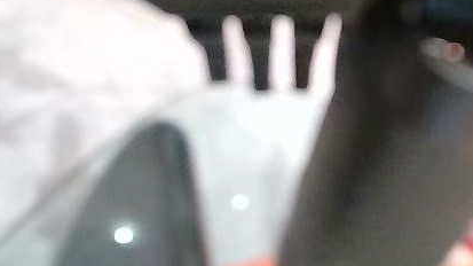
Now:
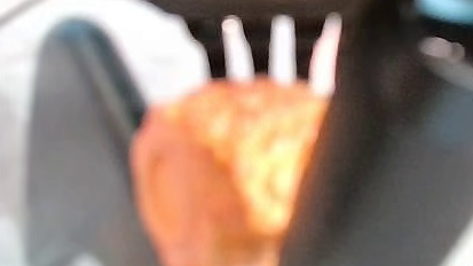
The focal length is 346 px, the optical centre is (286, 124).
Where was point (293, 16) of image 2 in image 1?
on the gripper
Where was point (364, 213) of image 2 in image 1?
on the gripper
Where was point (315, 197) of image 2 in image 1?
on the gripper
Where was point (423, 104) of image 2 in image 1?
on the gripper
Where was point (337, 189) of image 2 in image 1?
on the gripper
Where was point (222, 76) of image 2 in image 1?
on the gripper
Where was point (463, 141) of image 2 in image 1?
on the gripper
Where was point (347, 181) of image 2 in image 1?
on the gripper
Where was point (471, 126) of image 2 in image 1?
on the gripper
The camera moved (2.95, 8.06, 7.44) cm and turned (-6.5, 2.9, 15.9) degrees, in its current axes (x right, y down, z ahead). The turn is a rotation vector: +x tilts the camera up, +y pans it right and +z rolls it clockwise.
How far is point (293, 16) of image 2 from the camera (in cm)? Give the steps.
Same point in image 1: it moves with the camera, so can't triangulate
Depth: about 7.9 cm
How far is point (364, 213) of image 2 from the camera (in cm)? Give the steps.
Same point in image 1: it moves with the camera, so can't triangulate
Depth: about 6.0 cm
